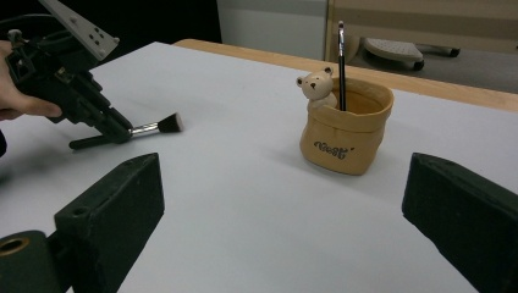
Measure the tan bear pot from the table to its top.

75 millimetres

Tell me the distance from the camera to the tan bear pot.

246 millimetres

